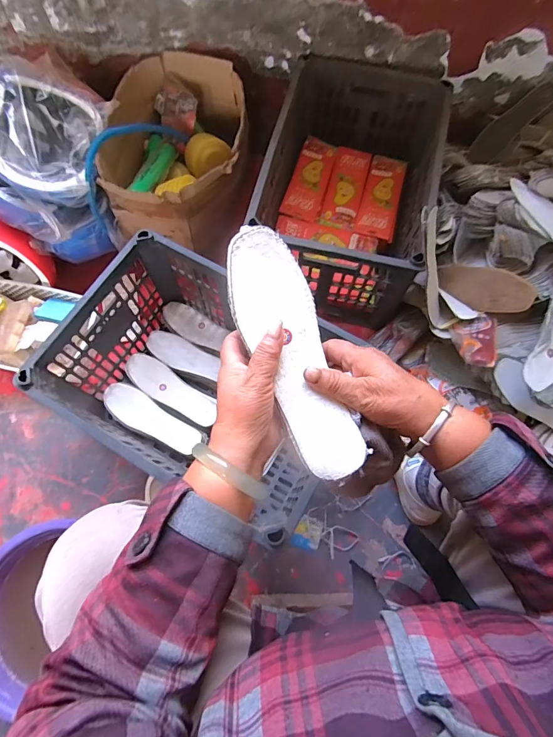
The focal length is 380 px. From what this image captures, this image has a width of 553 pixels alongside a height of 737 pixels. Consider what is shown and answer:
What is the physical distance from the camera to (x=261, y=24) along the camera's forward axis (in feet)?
2.64

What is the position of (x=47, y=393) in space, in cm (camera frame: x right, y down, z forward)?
(-37.5, 4.0, 61.6)

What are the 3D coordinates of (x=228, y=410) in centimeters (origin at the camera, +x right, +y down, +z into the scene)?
(-4.0, 3.5, 31.5)

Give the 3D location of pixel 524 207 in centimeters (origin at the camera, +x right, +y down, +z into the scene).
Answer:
(46.1, -29.9, 70.0)

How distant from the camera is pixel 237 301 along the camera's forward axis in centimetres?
34.9

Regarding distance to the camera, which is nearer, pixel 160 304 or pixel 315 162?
pixel 160 304

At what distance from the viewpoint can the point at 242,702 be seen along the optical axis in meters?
0.25

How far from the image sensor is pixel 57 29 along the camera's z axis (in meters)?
0.81

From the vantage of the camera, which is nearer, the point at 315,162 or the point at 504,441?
the point at 504,441

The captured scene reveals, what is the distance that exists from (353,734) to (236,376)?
241mm

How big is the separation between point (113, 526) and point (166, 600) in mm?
106

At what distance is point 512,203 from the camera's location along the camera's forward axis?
0.71 metres

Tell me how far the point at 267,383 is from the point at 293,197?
2.492 feet

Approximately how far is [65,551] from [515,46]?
123.3cm

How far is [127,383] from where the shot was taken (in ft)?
2.72

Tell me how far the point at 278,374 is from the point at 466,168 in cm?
71.5

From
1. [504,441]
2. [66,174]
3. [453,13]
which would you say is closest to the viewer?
[504,441]

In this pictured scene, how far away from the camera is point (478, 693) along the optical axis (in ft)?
0.69

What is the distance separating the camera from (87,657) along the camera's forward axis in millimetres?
252

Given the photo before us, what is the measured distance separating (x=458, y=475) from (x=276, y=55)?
3.215ft

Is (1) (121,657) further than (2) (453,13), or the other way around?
(2) (453,13)

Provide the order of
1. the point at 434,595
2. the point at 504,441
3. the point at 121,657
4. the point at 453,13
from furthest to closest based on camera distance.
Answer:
the point at 453,13, the point at 434,595, the point at 504,441, the point at 121,657

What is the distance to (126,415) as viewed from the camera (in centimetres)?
80.7
